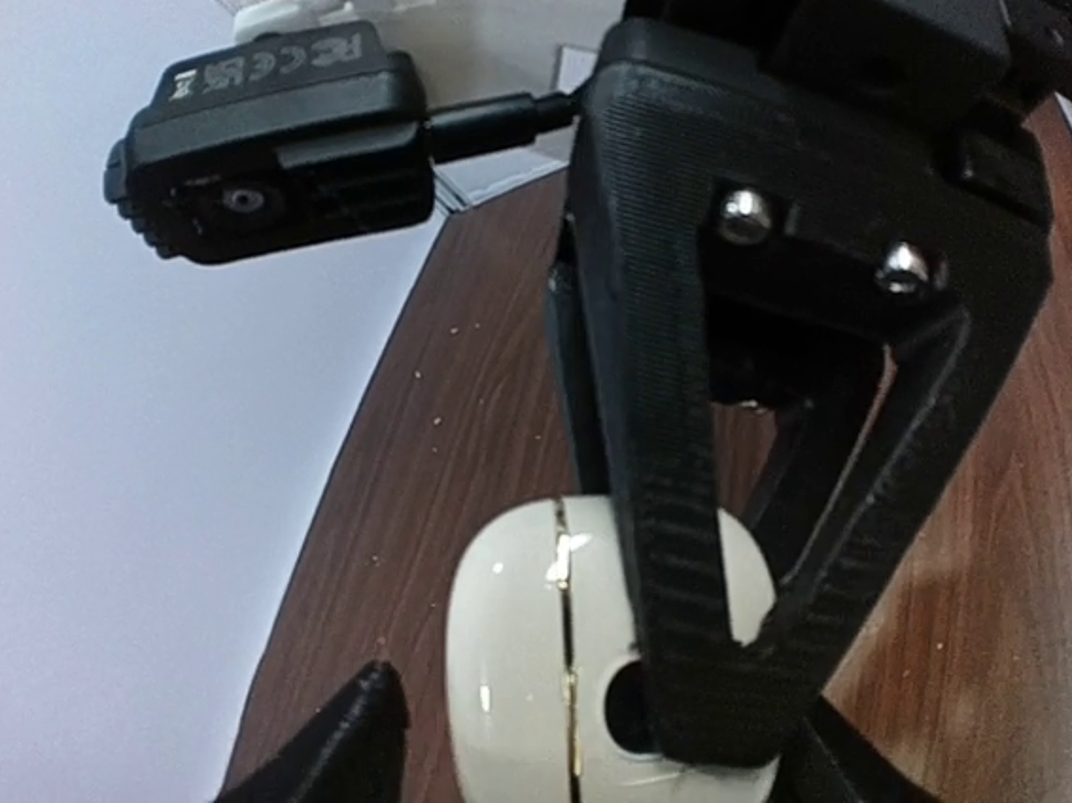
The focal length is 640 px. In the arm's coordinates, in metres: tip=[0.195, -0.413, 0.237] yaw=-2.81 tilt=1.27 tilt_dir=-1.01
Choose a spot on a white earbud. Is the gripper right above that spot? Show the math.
White earbud: at (545, 703)
Going straight down, the gripper lands at: (578, 698)
Gap right in the picture ≈ 0.012 m (measured in the arm's xy plane; from this camera angle, the point appears left of the landing spot)
Gap up in the picture ≈ -0.007 m
Picture right, in the arm's axes = (cos(yaw), sin(yaw)) = (cos(-2.81), sin(-2.81)) = (-0.946, -0.326)
Picture up, in the arm's axes = (-sin(yaw), cos(yaw)) = (0.326, -0.946)
Move = gap right × picture right + gap up × picture up = 0.012 × (-0.946, -0.326) + (-0.007) × (0.326, -0.946) = (-0.014, 0.003) m
Goal = tip + move = (0.195, -0.413) + (-0.014, 0.003) = (0.181, -0.410) m
Length of the move = √((-0.014)² + 0.003²) = 0.014 m
Lined up (within 0.02 m)? 0.014 < 0.02, so yes
